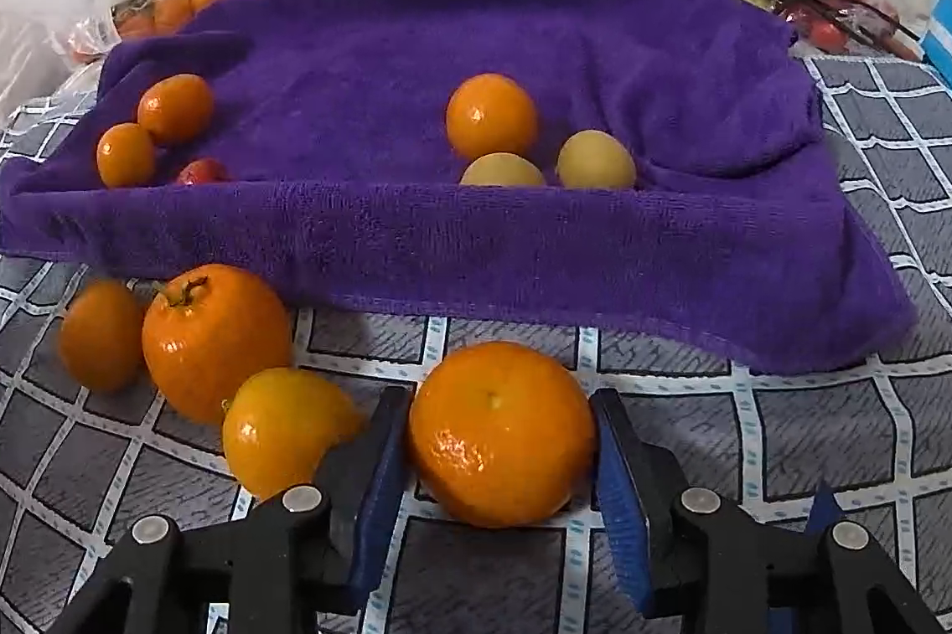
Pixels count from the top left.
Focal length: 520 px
Question: Wider than 9.1 cm? I mean the mandarin. Write 1 for yes and 0 for no.
Answer: 0

Question: what depth is the lemon-shaped citrus at
Answer in a sentence.
Answer: The depth is 9.8 cm.

Question: What's the camera's distance to the grey checked mat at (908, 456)? Tell me briefly.
Answer: 9.5 cm from the camera.

Question: The grey checked mat to the purple towel at (406, 238), how far? Answer in a sentence.
Answer: That's roughly 14.6 cm.

Question: quick check: the smaller orange or the mandarin closer to cam? Tell me briefly.
Answer: The mandarin, it seems.

